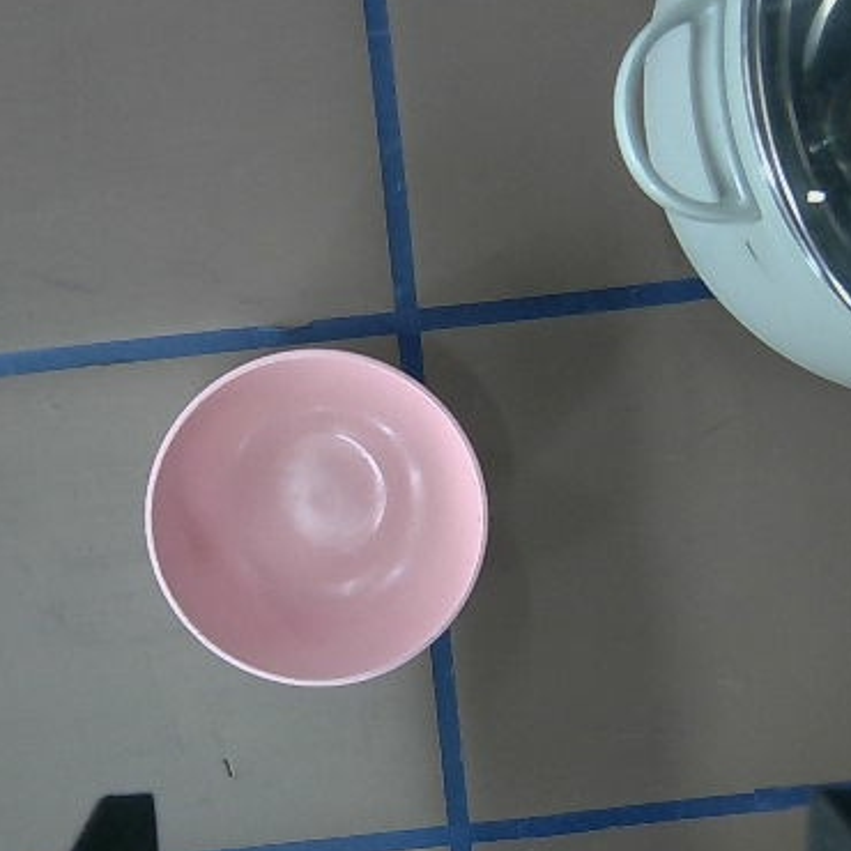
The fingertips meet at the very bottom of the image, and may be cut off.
Input: Lateral offset direction of the pot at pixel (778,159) relative to the TCP: left or right?
Output: right
Input: Lateral offset direction of the pink bowl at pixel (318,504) relative to the TCP: left or right?
Output: left
Input: Which way, up or down in the wrist camera picture, should the jaws move so they point straight at the pot?
Output: up
Input: would 7 inches of forward travel leave the gripper short of the pink bowl
Write 1 for yes and 0 for no.
Output: 1
